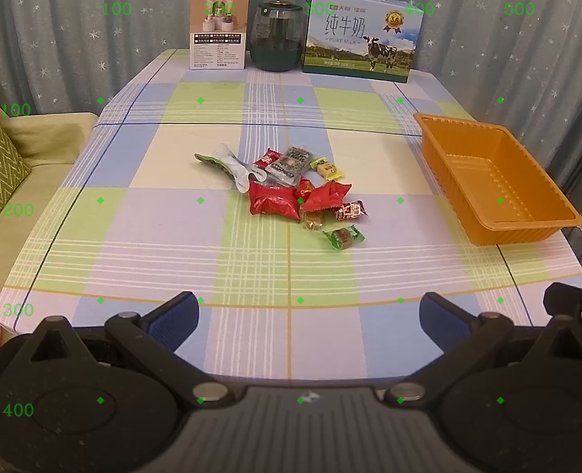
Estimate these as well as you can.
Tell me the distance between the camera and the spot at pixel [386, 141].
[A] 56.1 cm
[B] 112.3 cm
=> A
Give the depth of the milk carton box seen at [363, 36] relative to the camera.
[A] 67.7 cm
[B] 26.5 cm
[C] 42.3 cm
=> A
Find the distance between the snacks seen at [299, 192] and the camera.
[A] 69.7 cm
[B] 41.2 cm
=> B
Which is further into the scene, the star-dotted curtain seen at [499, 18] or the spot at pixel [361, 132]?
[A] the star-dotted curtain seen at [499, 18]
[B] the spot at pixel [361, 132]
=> A
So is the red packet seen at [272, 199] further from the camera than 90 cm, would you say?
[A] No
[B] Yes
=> A
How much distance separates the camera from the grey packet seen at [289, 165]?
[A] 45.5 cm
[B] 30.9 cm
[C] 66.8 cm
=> A
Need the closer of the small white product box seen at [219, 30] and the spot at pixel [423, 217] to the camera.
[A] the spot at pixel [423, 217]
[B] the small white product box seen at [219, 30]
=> A
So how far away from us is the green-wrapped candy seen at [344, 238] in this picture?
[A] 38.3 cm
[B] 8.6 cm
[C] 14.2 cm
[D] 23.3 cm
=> A
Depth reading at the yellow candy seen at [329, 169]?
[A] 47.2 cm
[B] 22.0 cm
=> A
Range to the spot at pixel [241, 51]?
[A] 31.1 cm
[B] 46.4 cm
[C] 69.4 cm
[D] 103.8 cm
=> C
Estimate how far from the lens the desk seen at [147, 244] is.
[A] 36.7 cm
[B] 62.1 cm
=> A
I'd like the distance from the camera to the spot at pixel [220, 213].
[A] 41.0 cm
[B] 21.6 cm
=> A
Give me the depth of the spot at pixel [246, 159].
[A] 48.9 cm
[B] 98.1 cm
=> A
